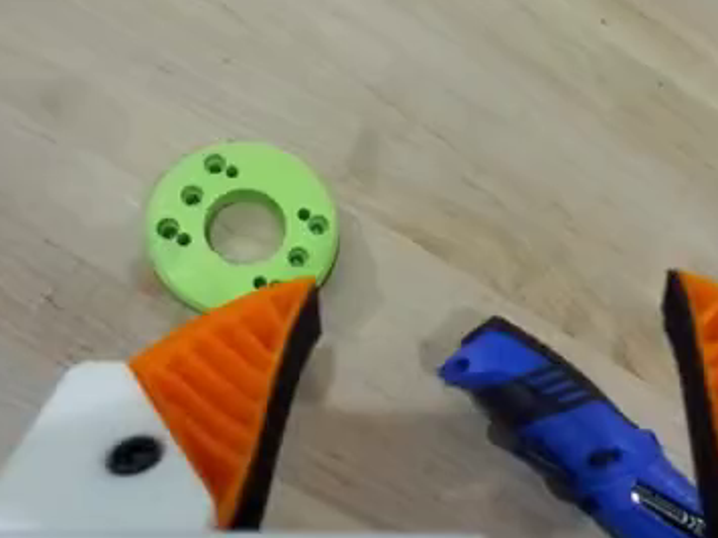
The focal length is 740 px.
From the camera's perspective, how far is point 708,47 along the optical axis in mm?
456

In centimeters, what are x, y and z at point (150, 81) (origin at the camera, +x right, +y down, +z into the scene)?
(-10.5, -9.6, 39.7)

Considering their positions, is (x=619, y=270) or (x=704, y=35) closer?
(x=619, y=270)

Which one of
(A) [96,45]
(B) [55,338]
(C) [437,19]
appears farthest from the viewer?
(C) [437,19]

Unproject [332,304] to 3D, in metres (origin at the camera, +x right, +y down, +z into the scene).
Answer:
(-0.013, 0.018, 0.387)

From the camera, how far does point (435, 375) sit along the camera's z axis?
15.25 inches

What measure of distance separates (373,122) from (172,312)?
0.145 m

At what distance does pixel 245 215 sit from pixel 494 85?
6.42 inches

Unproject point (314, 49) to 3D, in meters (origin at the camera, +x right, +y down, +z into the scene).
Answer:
(-0.024, -0.122, 0.414)

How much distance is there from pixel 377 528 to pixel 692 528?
154mm

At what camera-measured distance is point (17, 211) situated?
0.374 metres

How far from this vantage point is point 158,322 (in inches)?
14.70

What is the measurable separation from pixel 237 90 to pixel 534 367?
21.2 centimetres

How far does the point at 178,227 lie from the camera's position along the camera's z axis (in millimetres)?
363

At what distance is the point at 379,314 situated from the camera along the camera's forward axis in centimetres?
39.0

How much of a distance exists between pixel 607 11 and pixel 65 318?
0.356 metres

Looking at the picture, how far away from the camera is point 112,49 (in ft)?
1.302

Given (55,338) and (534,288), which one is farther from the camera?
(534,288)

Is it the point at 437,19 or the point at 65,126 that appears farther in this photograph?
the point at 437,19

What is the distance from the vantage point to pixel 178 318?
375mm

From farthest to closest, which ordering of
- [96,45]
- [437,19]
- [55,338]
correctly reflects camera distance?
[437,19]
[96,45]
[55,338]

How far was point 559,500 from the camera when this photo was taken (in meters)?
0.380

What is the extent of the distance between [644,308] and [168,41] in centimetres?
30.0
